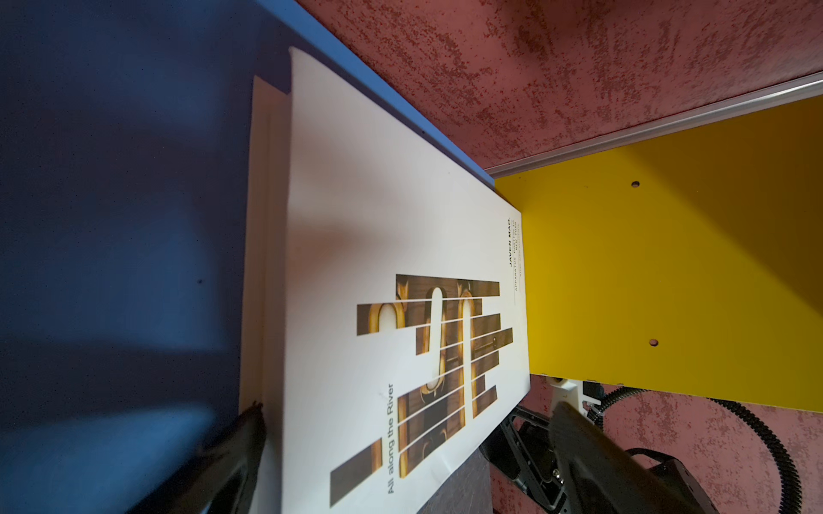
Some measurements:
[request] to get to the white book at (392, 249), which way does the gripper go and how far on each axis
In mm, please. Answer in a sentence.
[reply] Your fingertips get to the white book at (392, 249) if you move the hand 7mm left, 33mm up and 52mm forward.
